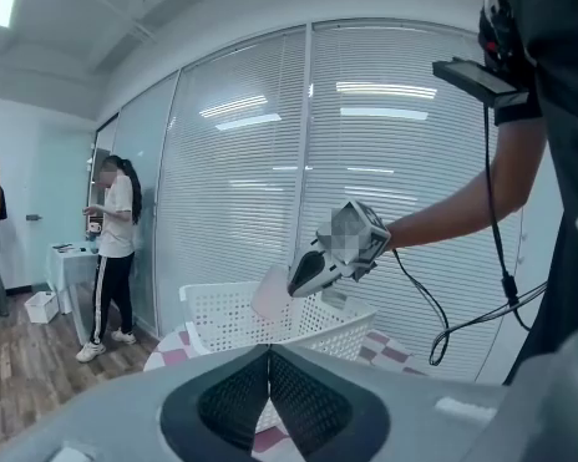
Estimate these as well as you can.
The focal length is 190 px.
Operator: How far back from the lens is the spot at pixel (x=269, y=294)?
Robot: around 35.0 centimeters
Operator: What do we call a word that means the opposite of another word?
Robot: An antonym
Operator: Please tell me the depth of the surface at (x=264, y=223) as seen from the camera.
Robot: around 99.0 centimeters
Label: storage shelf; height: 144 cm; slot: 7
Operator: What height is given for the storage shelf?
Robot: The height given for the storage shelf is 144 cm.
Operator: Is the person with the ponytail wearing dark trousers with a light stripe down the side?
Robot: Yes, dark with a light stripe
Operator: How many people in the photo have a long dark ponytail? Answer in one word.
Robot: One
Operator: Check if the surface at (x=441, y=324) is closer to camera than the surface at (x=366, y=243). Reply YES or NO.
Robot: NO
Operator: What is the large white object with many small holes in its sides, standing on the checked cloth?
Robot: A plastic basket
